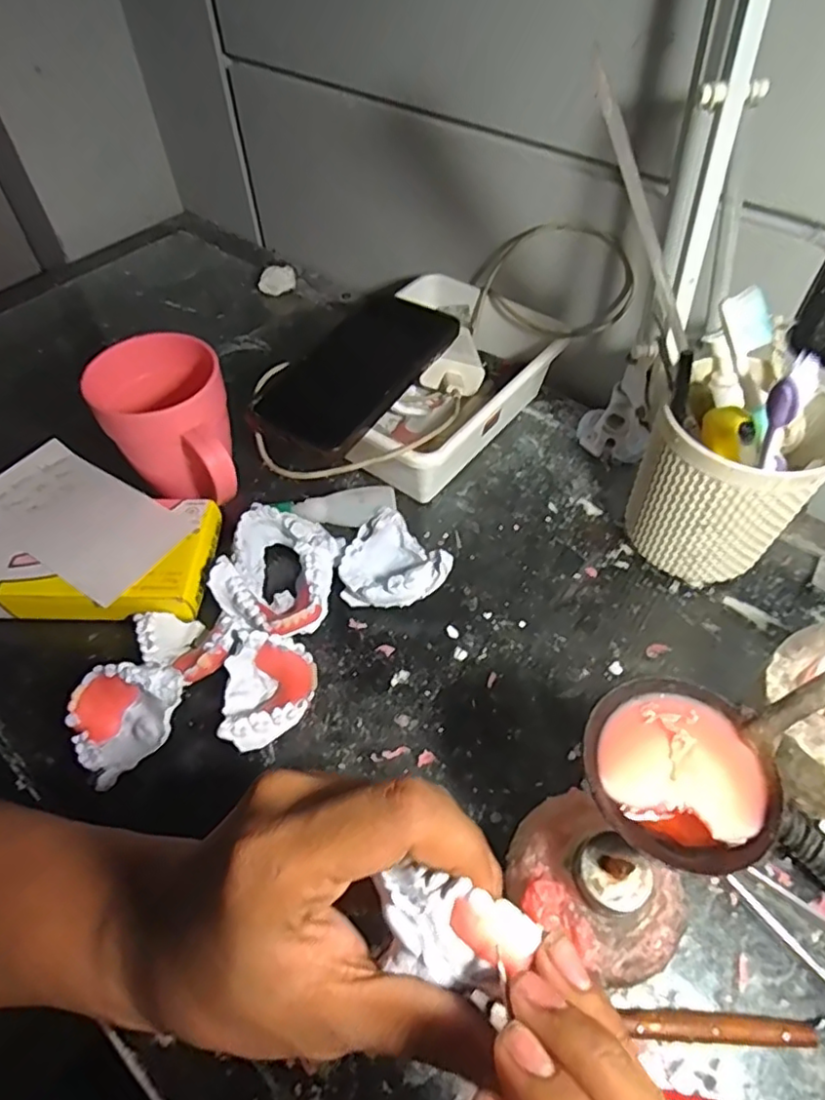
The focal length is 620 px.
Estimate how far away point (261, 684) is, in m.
0.331
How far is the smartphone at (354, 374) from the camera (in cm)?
43.8
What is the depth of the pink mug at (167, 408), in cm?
41.3
